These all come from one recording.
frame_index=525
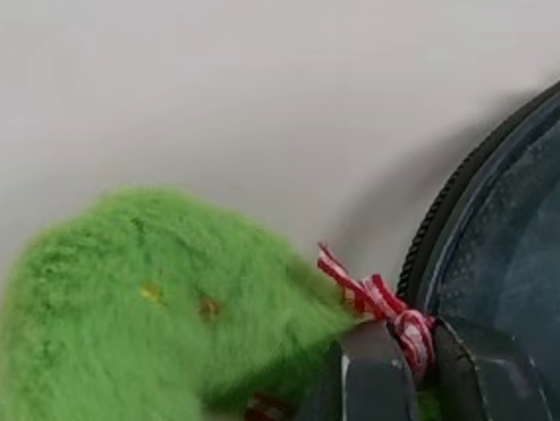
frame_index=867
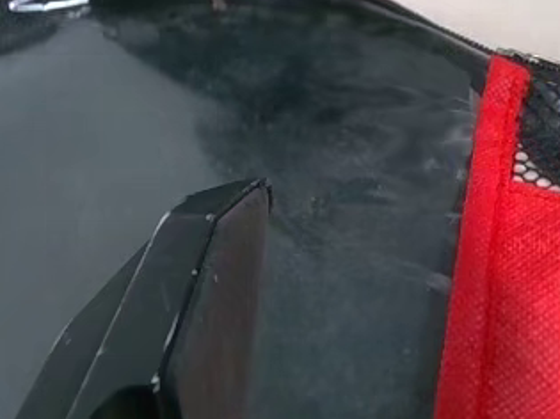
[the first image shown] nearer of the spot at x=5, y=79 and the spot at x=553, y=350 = spot at x=553, y=350
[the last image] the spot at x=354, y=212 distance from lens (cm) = 17.6
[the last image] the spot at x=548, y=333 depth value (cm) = 14.7
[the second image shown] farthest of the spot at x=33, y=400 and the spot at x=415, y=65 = spot at x=415, y=65
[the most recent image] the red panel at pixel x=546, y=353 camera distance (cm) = 14.4
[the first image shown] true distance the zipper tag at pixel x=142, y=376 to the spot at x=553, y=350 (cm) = 5.9
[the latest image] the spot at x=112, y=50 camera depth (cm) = 20.9
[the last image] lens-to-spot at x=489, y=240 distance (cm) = 16.0
